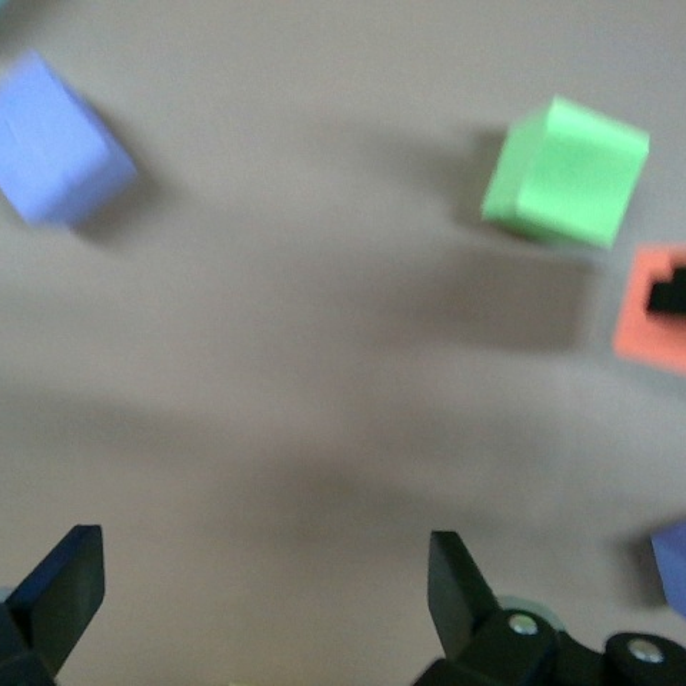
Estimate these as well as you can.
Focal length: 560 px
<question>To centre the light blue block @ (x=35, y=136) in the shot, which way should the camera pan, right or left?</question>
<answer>Left</answer>
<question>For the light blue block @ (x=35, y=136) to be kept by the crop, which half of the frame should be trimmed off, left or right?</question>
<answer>Right</answer>
